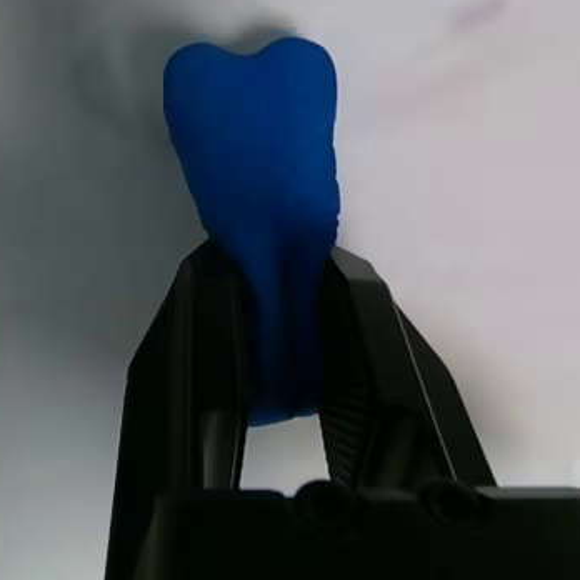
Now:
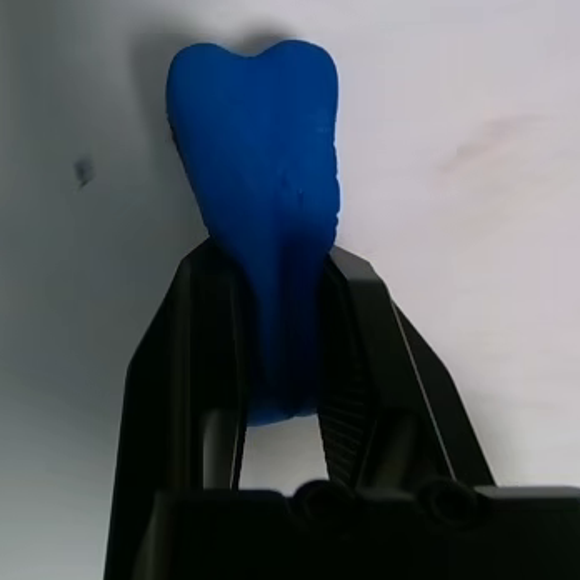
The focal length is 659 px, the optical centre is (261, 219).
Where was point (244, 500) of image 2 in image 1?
on the gripper
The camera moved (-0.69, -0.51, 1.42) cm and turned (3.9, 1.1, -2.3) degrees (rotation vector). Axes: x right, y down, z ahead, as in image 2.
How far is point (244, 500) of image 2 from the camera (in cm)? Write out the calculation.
Match in image 1: it moves with the camera, so can't triangulate
Depth by eye ~ 6.5 cm
